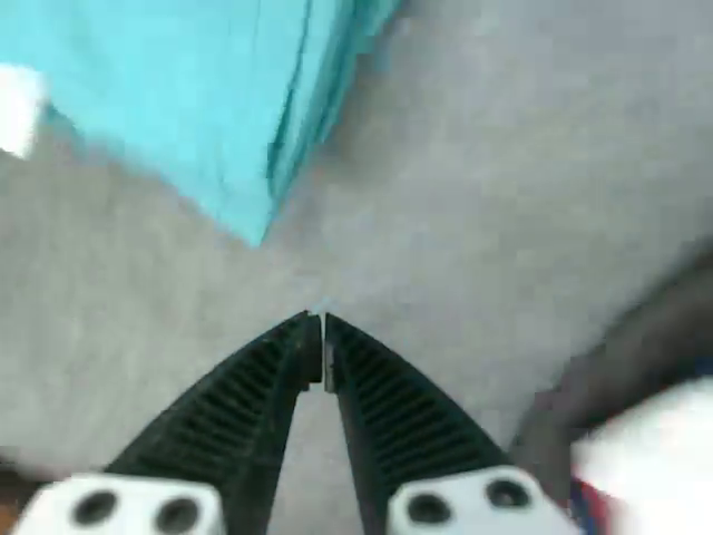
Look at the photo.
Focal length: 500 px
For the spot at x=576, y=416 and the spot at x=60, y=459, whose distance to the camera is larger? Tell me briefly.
The spot at x=60, y=459, I'd say.

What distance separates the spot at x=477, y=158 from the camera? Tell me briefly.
The spot at x=477, y=158 sits about 0.163 m away.

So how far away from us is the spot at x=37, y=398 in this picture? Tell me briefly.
The camera is 0.235 m from the spot at x=37, y=398.

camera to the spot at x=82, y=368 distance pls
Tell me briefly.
The camera is 0.223 m from the spot at x=82, y=368.

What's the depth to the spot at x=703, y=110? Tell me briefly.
Close to 0.150 m.

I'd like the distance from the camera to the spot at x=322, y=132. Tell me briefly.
Somewhere near 0.155 m.

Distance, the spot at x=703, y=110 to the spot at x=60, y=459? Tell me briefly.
Straight line: 0.309 m.

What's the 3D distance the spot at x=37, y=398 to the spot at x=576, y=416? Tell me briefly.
Approximately 0.237 m.

